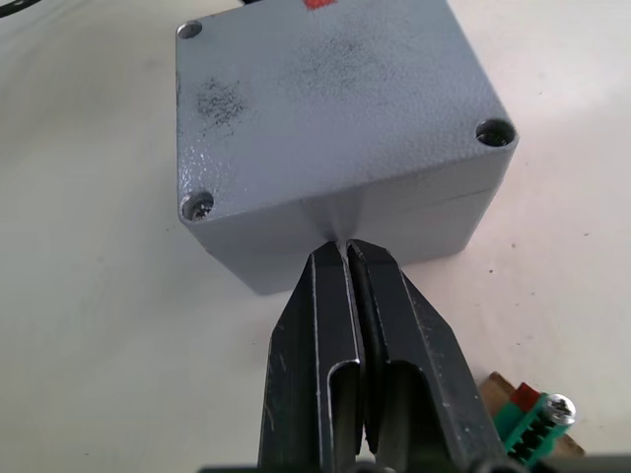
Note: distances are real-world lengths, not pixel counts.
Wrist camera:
- I'm wondering how far pixel (369, 100) is from pixel (556, 398).
- 9.8cm
- Distance from pixel (460, 288) to the lid near (324, 109)?
- 7.9cm
- Pixel (518, 244) to pixel (561, 380), how far?
- 4.5cm
- how far between pixel (396, 225) and pixel (351, 458)
- 5.7cm
- Say the depth of the lid near (324, 109).
- 9.4cm
- From where this photo was taken, how far away is pixel (369, 100)?
- 9.3cm
